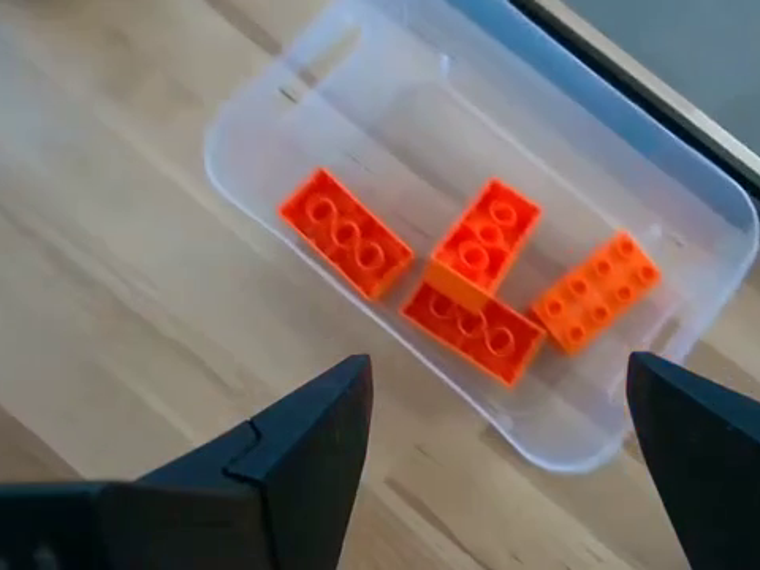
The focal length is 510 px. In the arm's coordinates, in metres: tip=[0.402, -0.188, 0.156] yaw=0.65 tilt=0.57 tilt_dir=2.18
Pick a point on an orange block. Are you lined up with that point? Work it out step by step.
Orange block: at (325, 212)
Going straight down, the gripper lands at: (466, 386)
Error right in the image ≈ -0.072 m
Error up in the image ≈ 0.085 m
Image right, in the arm's axes = (cos(yaw), sin(yaw)) = (cos(0.65), sin(0.65)) = (0.796, 0.605)
Image up, in the arm's axes = (-sin(yaw), cos(yaw)) = (-0.605, 0.796)
Move = error right × image right + error up × image up = -0.072 × (0.796, 0.605) + 0.085 × (-0.605, 0.796) = (-0.109, 0.024) m
Goal = tip + move = (0.402, -0.188) + (-0.109, 0.024) = (0.293, -0.164) m
Length of the move = √((-0.109)² + 0.024²) = 0.112 m
Lined up (within 0.02 m)? 0.112 ≥ 0.02, so no
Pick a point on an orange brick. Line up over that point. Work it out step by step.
Orange brick: at (490, 334)
Going straight down, the gripper lands at: (466, 386)
Error right in the image ≈ 0.010 m
Error up in the image ≈ 0.025 m
Image right, in the arm's axes = (cos(yaw), sin(yaw)) = (cos(0.65), sin(0.65)) = (0.796, 0.605)
Image up, in the arm's axes = (-sin(yaw), cos(yaw)) = (-0.605, 0.796)
Move = error right × image right + error up × image up = 0.010 × (0.796, 0.605) + 0.025 × (-0.605, 0.796) = (-0.007, 0.026) m
Goal = tip + move = (0.402, -0.188) + (-0.007, 0.026) = (0.395, -0.162) m
Length of the move = √((-0.007)² + 0.026²) = 0.027 m
Lined up before the move (within 0.02 m)? 0.027 ≥ 0.02, so no
